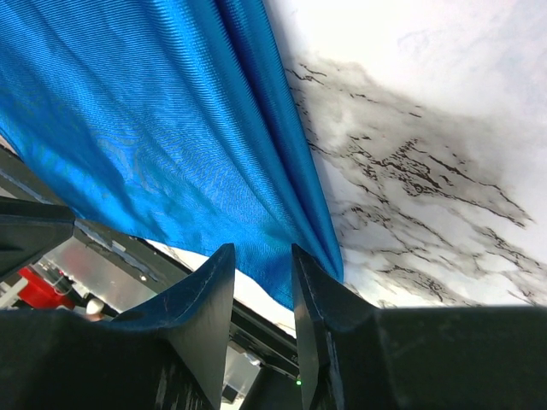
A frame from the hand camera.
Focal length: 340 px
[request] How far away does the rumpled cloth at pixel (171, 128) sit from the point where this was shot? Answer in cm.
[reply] Maybe 13.5 centimetres.
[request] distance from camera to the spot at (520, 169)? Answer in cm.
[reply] The camera is 8.0 centimetres from the spot at (520, 169).
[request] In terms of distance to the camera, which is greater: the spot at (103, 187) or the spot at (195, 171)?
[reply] The spot at (103, 187) is more distant.
